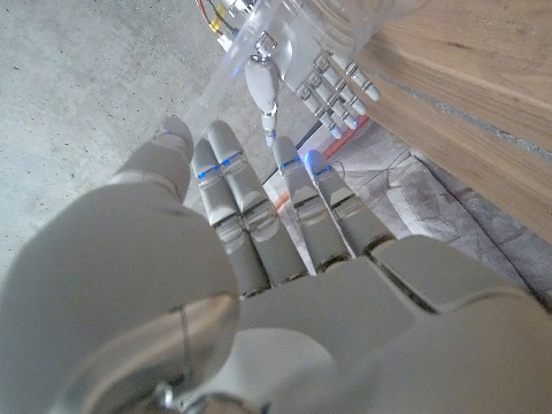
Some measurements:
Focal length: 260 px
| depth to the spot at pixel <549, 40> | 18.5 cm |
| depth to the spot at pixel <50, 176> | 78.7 cm |
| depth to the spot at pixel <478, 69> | 26.5 cm |
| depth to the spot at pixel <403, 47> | 35.5 cm |
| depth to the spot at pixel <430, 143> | 53.5 cm |
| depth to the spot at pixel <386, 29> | 35.6 cm |
